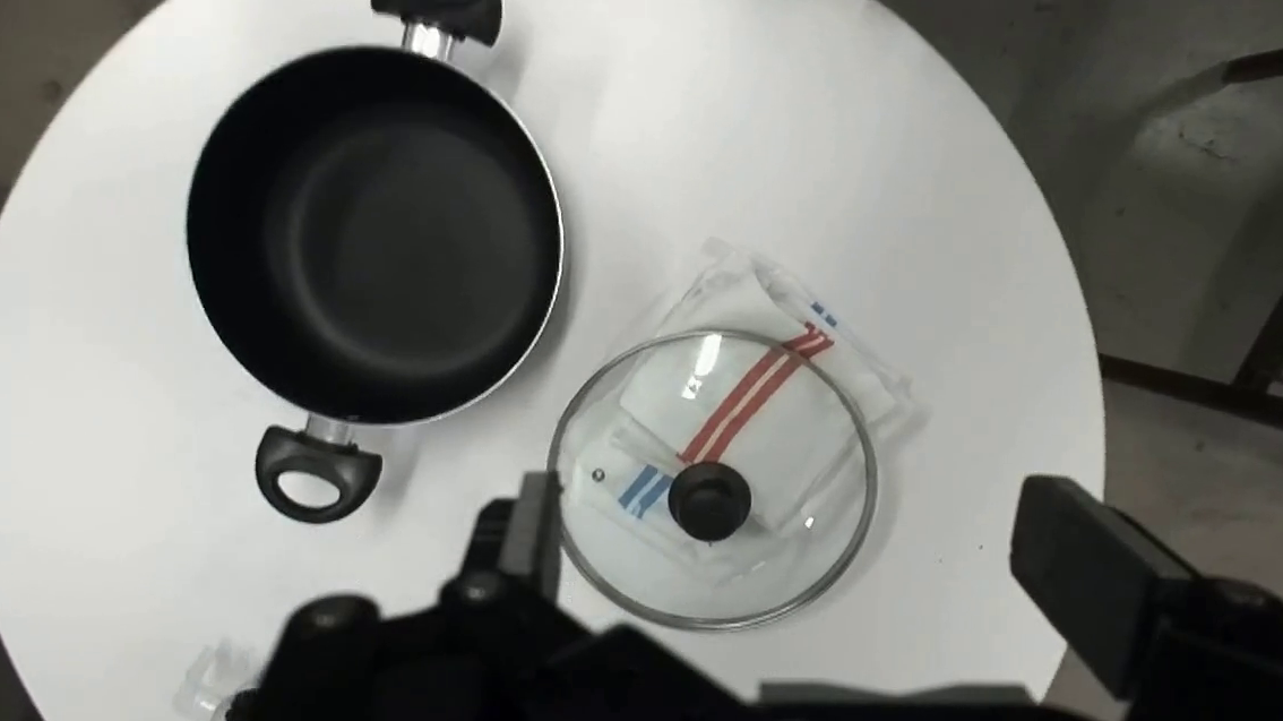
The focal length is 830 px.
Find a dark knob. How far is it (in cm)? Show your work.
Location: (709, 496)
Edges: (681, 472), (738, 529)
Span in the image = √((738 - 681)² + (529 - 472)²) = 81 px
Real span ≈ 5.6 cm
Distance from the camera = focal length · real span / span in the image = 830 · 5.6 / 81 = 57.4 cm
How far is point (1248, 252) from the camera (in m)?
1.356
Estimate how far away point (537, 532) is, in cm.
13.1
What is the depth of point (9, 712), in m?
1.311
